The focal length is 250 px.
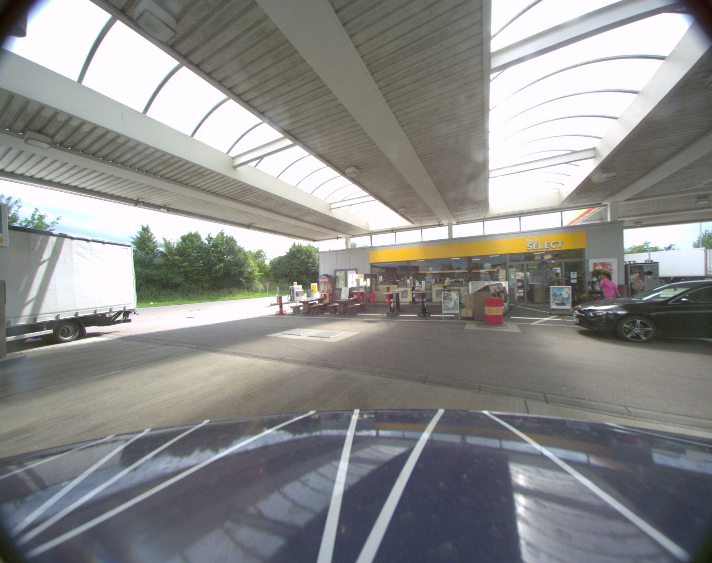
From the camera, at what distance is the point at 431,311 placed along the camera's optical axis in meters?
13.5

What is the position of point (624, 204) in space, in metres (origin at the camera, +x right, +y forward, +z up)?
(12.41, 11.63, 3.68)

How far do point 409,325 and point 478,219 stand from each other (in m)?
8.21

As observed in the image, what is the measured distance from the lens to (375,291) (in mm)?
17384

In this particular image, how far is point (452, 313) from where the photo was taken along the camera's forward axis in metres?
10.1

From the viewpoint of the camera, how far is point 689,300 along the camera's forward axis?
18.6 feet

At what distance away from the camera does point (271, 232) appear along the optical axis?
52.7 feet

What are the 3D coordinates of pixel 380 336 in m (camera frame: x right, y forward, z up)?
(0.76, 8.13, -1.68)

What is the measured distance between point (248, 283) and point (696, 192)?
130 feet

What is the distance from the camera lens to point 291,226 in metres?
14.4

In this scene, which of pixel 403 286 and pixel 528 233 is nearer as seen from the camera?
pixel 528 233

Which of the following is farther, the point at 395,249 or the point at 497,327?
the point at 395,249

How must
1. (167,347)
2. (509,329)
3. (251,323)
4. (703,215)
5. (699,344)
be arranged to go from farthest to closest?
1. (703,215)
2. (251,323)
3. (509,329)
4. (167,347)
5. (699,344)

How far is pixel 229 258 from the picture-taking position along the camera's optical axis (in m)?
30.9

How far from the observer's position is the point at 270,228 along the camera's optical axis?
1477cm

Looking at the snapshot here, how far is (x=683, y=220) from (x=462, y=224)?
1555cm

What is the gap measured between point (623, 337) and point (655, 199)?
9.97 meters

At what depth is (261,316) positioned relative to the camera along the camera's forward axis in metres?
15.1

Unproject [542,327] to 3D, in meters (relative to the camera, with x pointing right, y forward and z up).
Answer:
(6.47, 8.72, -1.50)

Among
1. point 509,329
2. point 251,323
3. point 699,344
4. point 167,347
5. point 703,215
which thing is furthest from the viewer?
point 703,215

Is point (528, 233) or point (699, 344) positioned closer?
point (699, 344)

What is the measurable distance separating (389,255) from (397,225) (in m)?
2.04

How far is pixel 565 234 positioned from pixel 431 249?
6493 millimetres
